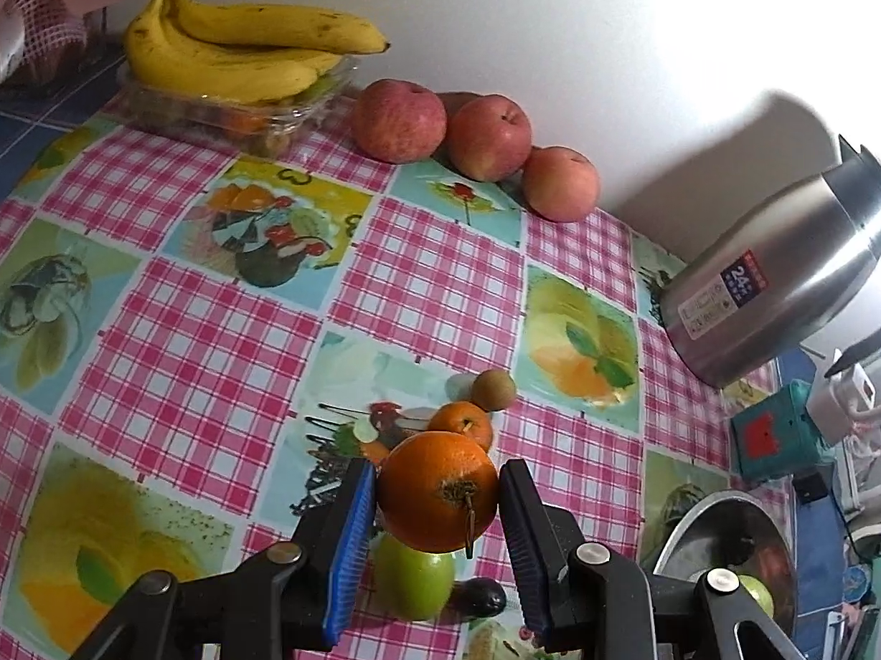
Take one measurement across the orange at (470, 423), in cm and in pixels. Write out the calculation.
Actual size ≈ 3.3 cm
Endpoints: (437, 411), (493, 432)
Size in the image = √((493 − 437)² + (432 − 411)²) = 60 px
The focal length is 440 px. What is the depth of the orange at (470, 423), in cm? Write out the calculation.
Distance from the camera = focal length × actual size ÷ size in the image = 440 × 3.3 ÷ 60 = 24.2 cm
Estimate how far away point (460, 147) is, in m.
0.347
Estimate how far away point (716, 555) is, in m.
0.283
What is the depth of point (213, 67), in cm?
24.2
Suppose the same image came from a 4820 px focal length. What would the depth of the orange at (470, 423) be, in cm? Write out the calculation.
Distance from the camera = focal length × actual size ÷ size in the image = 4820 × 3.3 ÷ 60 = 265.1 cm
